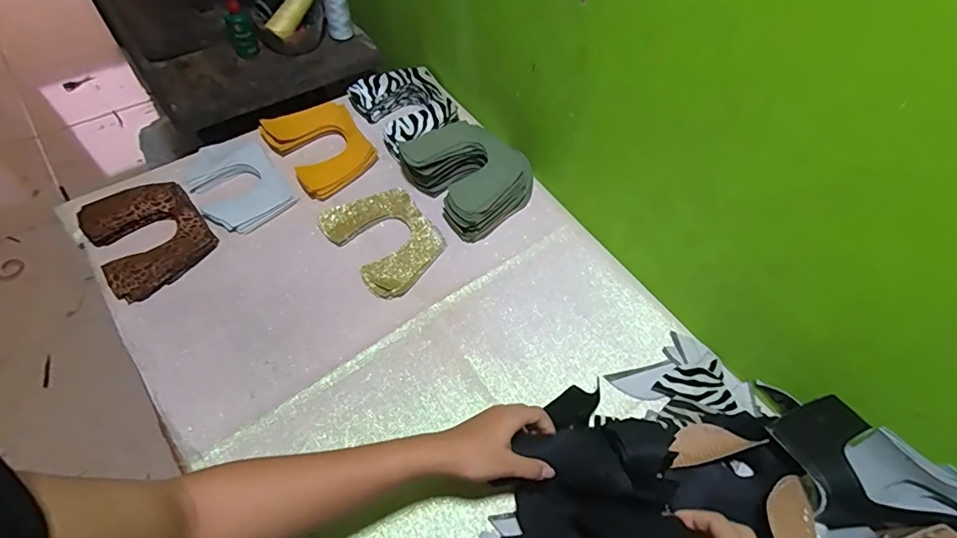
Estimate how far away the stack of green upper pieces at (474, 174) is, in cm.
74.5
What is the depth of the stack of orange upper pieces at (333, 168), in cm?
76.1
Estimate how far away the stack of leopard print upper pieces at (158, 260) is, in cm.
67.2
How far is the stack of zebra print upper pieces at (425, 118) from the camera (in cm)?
81.8
